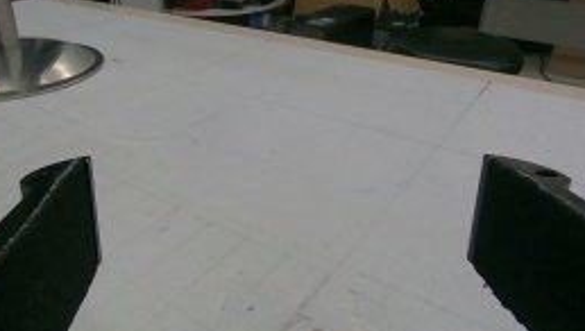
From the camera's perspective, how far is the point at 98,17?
556 mm

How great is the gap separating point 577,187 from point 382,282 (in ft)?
0.437

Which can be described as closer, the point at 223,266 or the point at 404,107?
the point at 223,266

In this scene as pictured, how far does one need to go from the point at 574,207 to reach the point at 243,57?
14.74 inches

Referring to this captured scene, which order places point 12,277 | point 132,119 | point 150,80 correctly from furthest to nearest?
point 150,80, point 132,119, point 12,277

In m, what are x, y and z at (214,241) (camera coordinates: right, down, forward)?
(-0.034, 0.033, 0.209)

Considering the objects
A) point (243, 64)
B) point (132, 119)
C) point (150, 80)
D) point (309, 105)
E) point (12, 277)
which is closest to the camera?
point (12, 277)

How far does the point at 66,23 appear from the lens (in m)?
0.527

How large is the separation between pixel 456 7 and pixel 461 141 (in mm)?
2993

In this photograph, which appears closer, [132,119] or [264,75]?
[132,119]

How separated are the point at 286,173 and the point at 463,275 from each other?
100mm

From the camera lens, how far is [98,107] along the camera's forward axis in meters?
0.326

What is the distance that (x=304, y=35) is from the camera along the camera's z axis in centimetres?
176.6

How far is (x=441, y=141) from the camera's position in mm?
303

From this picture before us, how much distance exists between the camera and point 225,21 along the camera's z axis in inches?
125.81

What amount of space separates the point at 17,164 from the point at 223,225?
0.425ft

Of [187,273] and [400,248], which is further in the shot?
[400,248]

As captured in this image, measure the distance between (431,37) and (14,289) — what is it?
133.2 centimetres

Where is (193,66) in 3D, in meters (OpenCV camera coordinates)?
(-0.084, -0.083, 0.408)

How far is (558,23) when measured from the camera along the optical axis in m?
1.719

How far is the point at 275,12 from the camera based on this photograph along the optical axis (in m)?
3.399

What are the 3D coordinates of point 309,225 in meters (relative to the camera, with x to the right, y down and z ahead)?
(0.007, 0.027, 0.223)

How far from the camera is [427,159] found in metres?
0.282
